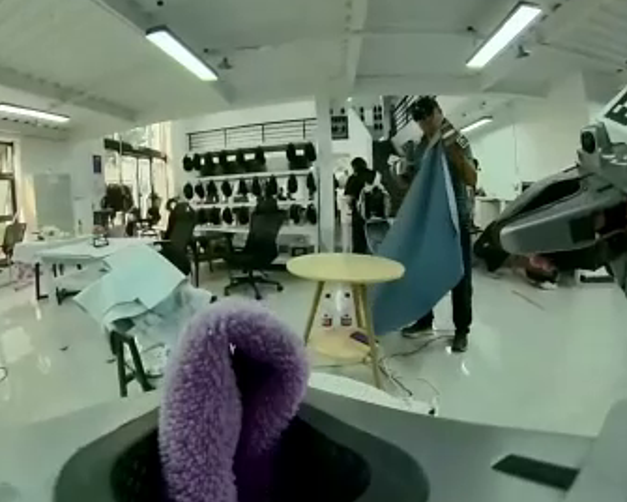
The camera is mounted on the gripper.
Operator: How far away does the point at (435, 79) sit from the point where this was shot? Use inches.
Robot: 155.3
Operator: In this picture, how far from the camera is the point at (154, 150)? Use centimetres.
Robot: 428.4
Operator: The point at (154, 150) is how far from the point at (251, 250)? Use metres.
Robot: 2.881
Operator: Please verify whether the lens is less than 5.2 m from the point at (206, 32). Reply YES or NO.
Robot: YES.
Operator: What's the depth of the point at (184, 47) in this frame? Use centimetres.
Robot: 202.4
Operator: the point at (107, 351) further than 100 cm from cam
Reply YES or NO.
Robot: YES.
